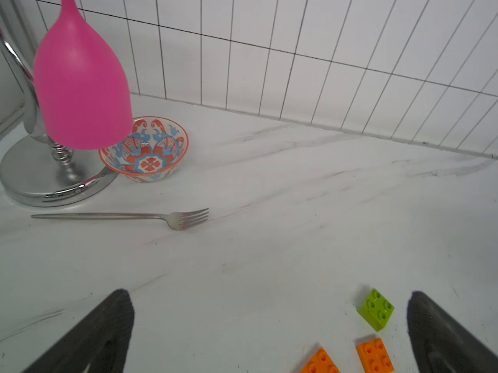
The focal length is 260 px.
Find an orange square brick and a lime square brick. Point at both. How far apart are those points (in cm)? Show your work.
Orange square brick: at (372, 351), depth ≈ 29.5 cm
Lime square brick: at (377, 310), depth ≈ 32.1 cm
Difference in the image plane ≈ 3.4 cm
Depth difference = 32.1 - 29.5 = 2.6 cm
Distance = √(difference in the image plane² + depth difference²) = √(3.4² + 2.6²) = 4.3 cm
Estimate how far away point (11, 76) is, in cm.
49.6
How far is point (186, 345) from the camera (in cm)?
27.4
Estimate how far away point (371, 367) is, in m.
0.28
